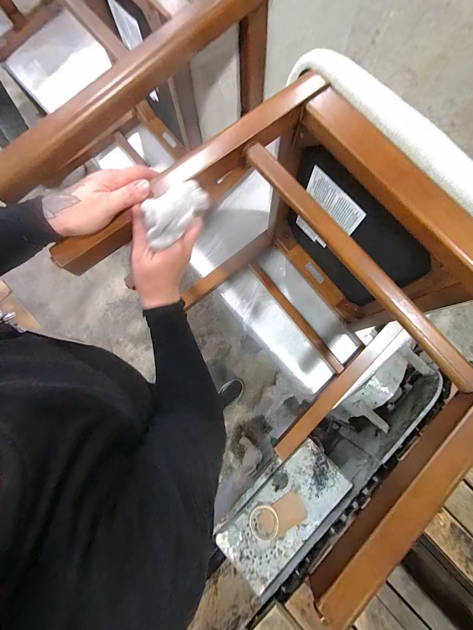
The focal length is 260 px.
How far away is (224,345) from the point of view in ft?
4.59

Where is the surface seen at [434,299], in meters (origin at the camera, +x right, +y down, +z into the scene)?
(0.292, -0.023, 0.381)

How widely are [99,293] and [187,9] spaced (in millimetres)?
1359

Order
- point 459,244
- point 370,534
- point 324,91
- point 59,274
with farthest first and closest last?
point 59,274, point 324,91, point 459,244, point 370,534

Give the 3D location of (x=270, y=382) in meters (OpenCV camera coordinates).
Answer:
(0.181, 0.354, 1.356)

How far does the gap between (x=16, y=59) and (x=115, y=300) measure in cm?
102.7

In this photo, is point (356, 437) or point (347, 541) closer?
point (347, 541)

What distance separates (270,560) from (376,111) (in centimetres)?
104.4

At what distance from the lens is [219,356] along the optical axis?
54.48 inches

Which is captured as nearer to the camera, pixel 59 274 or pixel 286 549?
pixel 286 549

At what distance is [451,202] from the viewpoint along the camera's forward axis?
12.46 inches

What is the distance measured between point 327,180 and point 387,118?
5.67 inches

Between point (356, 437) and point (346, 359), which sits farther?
point (356, 437)

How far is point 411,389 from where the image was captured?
3.000 ft

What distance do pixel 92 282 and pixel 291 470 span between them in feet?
4.62

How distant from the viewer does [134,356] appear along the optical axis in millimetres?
1402

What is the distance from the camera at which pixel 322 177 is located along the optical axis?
0.48 meters

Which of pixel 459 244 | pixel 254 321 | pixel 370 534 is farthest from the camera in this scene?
pixel 254 321

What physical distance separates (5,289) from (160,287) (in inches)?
66.53

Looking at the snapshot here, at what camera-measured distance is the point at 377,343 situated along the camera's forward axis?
68.0 cm

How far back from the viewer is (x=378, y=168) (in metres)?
0.33

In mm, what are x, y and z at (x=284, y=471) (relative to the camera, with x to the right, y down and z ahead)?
(146, 480, 790)

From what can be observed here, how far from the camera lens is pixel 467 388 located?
0.925ft
